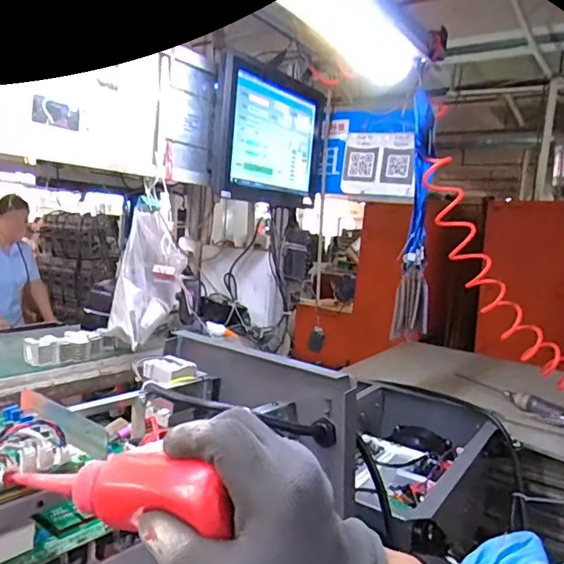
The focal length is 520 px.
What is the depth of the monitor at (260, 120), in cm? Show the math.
Opposite edges: (257, 61), (257, 201)
Physical size: about 32.8 cm
Size in pixels = 201 - 61 = 140 px
Depth = focal length * physical size / size in pixels = 520 * 32.8 / 140 = 121.8 cm
